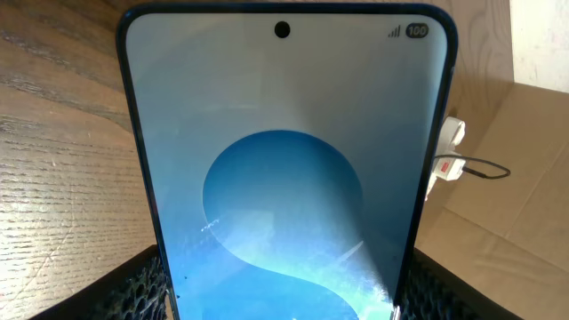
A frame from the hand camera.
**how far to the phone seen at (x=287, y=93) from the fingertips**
0.057 m

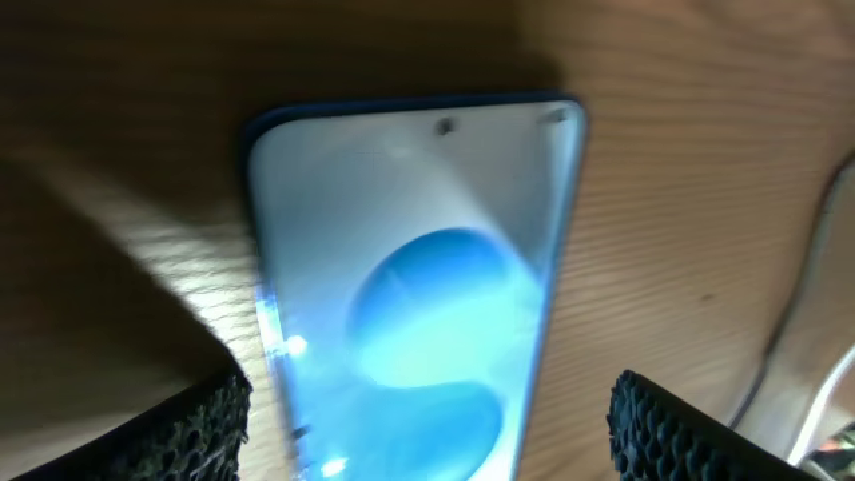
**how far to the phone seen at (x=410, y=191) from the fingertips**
0.044 m

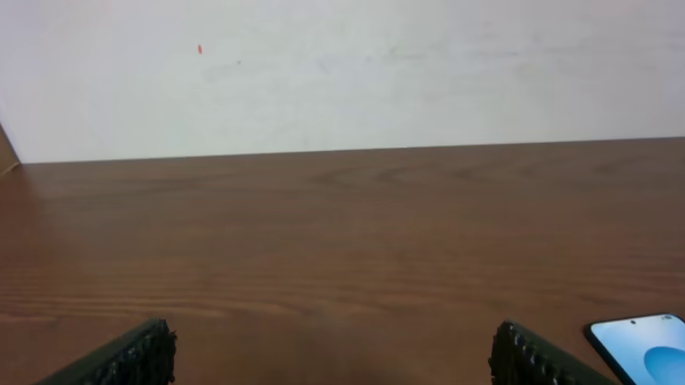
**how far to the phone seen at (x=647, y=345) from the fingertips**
0.293 m

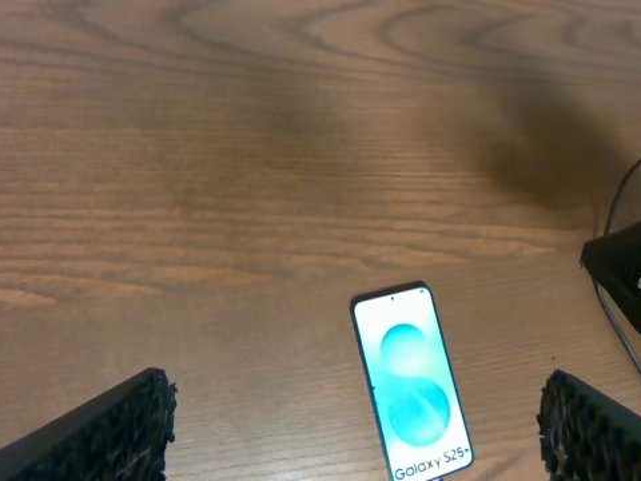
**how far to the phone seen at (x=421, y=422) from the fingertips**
0.298 m

